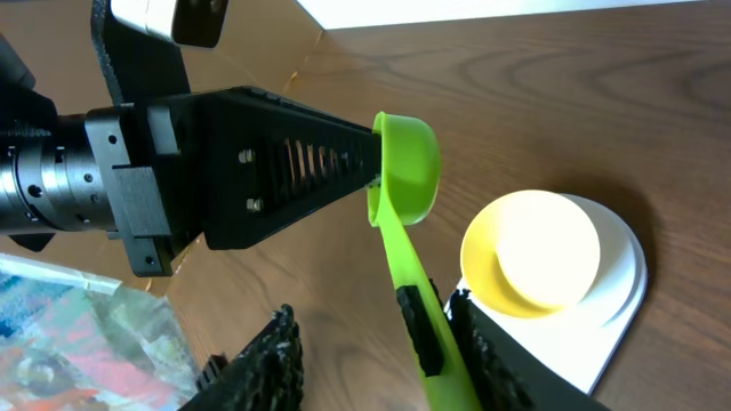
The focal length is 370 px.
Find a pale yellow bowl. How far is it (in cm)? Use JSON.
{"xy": [531, 239], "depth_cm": 36.6}
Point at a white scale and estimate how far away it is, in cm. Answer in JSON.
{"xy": [572, 338], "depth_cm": 32.6}
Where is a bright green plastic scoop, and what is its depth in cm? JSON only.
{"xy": [404, 195], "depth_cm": 14.5}
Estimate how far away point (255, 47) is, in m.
0.90
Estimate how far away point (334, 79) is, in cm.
84.1
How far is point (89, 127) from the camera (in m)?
0.12
